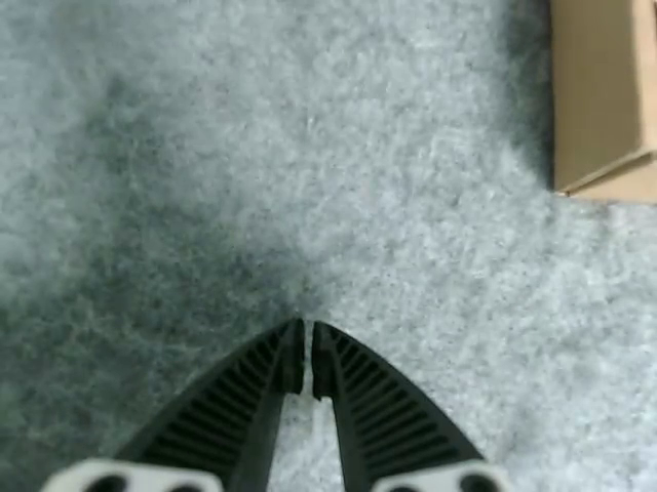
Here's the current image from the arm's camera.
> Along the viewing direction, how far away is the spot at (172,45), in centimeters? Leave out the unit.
14.1
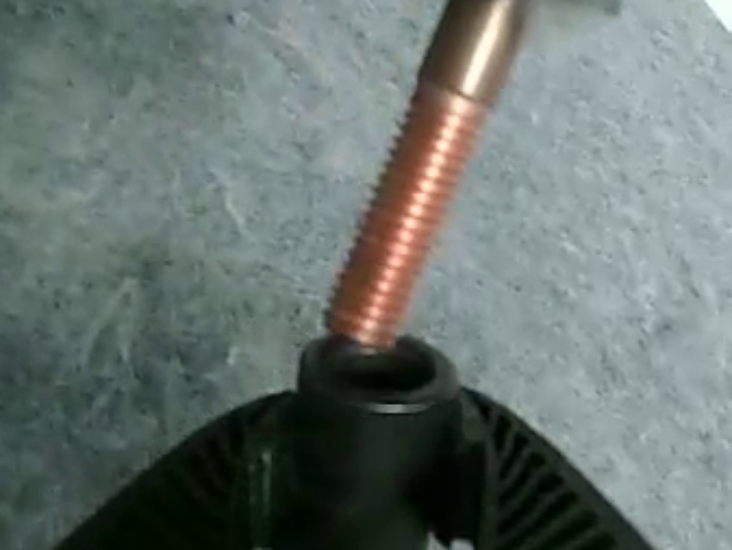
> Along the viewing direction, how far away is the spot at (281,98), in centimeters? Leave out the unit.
26.6
